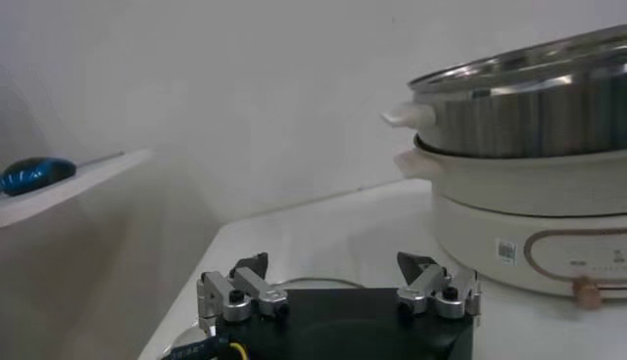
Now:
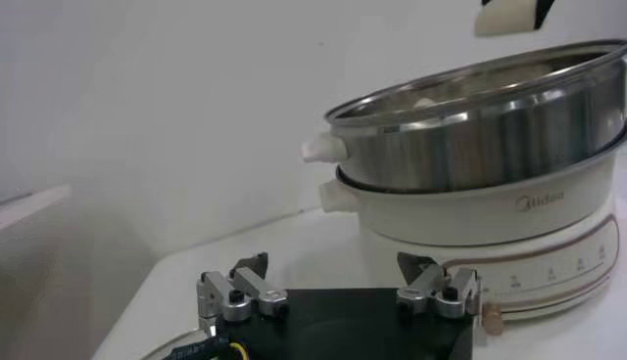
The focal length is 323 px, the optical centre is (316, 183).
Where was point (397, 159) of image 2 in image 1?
[488, 124]
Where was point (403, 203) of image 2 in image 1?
[489, 170]
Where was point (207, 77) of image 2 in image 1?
[279, 53]
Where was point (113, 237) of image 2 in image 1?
[185, 202]
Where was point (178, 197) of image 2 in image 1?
[245, 168]
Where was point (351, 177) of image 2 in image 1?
[432, 145]
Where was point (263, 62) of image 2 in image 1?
[333, 38]
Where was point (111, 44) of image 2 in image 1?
[194, 21]
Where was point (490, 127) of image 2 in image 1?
[598, 90]
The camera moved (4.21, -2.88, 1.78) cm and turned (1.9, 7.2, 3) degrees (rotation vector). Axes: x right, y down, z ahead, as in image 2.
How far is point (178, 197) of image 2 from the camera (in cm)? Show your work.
In image 1: (245, 168)
Lens distortion: small
With the camera's turn undone = (245, 168) rotated by (-1.9, -7.2, -3) degrees = (201, 183)
Disparity in x = 201 - 178 = 23 px
Pixels from centre = 201 - 316 = -115 px
Depth = (focal length · move right - pixels from centre · move ahead) / disparity = (323 · 4.21 - (-115) · 1.78) / 23 = (1359.83 - (-204.7)) / 23 = 1564.53 / 23 = 68.0 cm
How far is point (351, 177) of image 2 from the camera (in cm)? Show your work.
In image 1: (432, 145)
Lens distortion: small
With the camera's turn undone = (432, 145) rotated by (-1.9, -7.2, -3) degrees = (386, 152)
Disparity in x = 386 - 351 = 35 px
Pixels from centre = 386 - 316 = 70 px
Depth = (focal length · move right - pixels from centre · move ahead) / disparity = (323 · 4.21 - 70 · 1.78) / 35 = (1359.83 - 124.6) / 35 = 1235.23 / 35 = 35.3 cm
